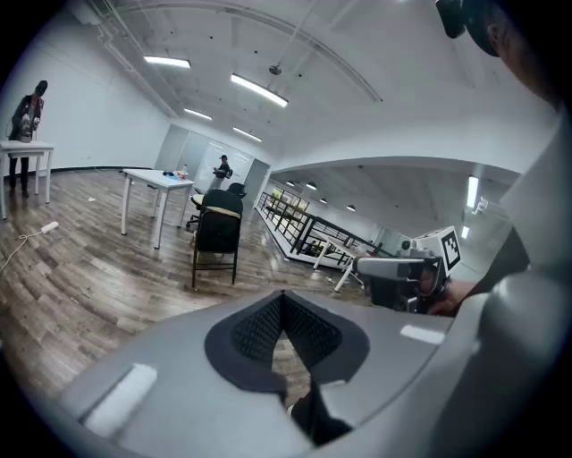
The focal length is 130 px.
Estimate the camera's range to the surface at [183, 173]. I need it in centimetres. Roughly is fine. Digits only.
148
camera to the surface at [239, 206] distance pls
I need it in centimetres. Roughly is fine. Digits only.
142
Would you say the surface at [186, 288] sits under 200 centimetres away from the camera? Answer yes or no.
Yes.
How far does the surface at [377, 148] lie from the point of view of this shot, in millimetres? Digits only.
1463
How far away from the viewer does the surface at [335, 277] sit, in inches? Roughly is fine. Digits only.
107
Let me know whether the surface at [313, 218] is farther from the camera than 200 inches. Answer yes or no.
No.
